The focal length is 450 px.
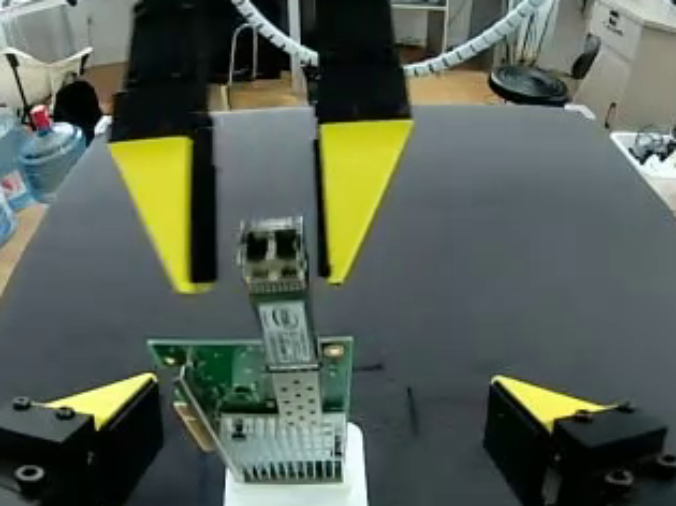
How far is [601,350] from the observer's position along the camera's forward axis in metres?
0.296

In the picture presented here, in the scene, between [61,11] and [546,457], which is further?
[61,11]

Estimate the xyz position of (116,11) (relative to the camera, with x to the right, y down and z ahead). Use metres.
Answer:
(-1.477, -1.592, 2.438)

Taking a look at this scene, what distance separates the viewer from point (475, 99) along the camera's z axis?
226.4cm

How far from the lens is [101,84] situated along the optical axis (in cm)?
250.8

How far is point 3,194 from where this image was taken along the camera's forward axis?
1435 millimetres

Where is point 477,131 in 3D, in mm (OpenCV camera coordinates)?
(171, -146, 519)

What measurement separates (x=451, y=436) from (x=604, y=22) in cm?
193.4

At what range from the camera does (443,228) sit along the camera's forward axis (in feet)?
1.295

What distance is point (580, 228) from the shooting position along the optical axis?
393mm

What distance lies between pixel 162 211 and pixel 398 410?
8.33 inches

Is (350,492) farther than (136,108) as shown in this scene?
Yes

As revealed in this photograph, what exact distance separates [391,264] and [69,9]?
10.563 feet

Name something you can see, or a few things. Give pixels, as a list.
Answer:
- small metal optical module (273,254)

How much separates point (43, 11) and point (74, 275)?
303.8 centimetres

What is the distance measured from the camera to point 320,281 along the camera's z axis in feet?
1.151

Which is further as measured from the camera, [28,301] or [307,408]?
[28,301]

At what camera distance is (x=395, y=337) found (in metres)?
0.314
